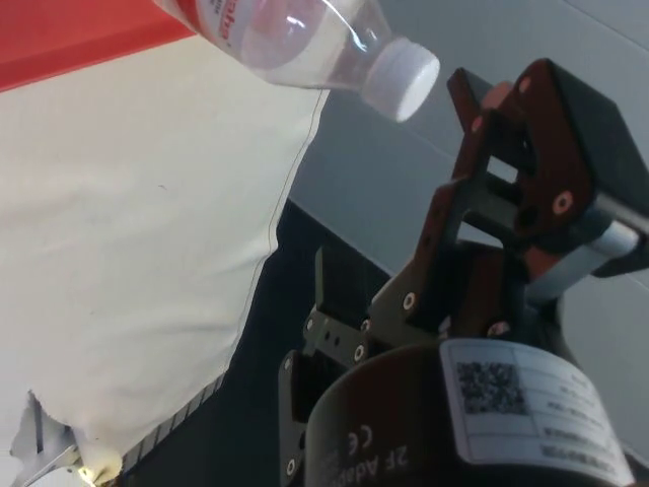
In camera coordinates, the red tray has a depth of 14.8 in.
